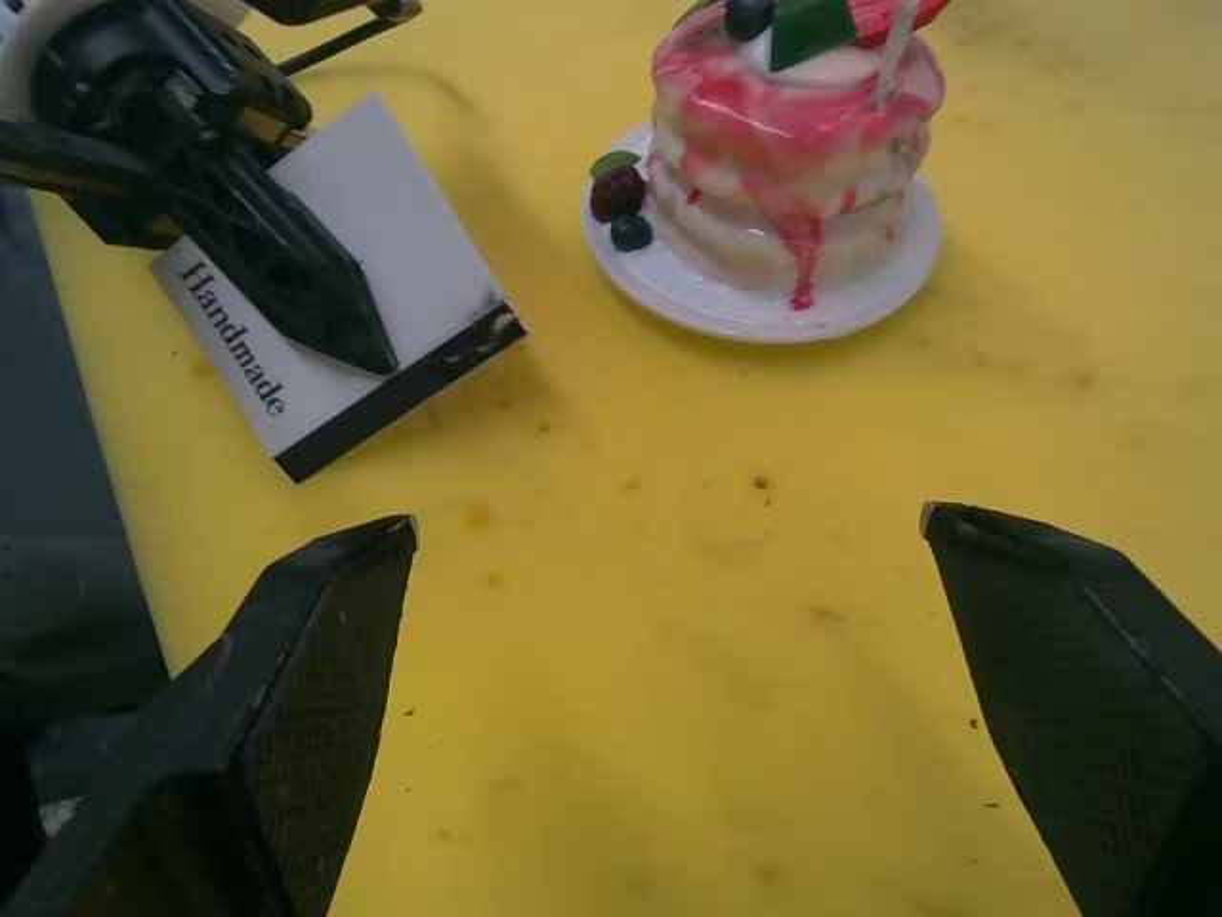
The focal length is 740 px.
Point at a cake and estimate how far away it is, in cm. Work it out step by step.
Pixel: (778, 172)
Edge pixels: (648, 154), (925, 154)
Size in the image = 925 - 648 = 277 px
Physical size ≈ 8.2 cm
Distance = focal length · physical size / size in the image = 740 · 8.2 / 277 = 21.9 cm
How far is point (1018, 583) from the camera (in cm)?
8.1
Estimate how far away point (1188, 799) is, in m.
0.059
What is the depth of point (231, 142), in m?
0.192
